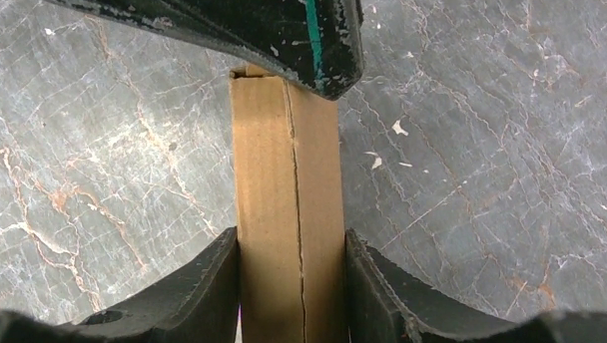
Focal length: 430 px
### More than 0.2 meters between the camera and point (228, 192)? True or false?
true

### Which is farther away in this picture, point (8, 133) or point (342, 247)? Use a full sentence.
When point (8, 133) and point (342, 247) are compared by camera distance, the farther is point (8, 133).

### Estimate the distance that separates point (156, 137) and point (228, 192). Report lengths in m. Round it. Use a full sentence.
Point (156, 137) and point (228, 192) are 0.06 meters apart.

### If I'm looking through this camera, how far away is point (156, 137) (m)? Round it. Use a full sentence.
The range from the camera to point (156, 137) is 0.27 meters.

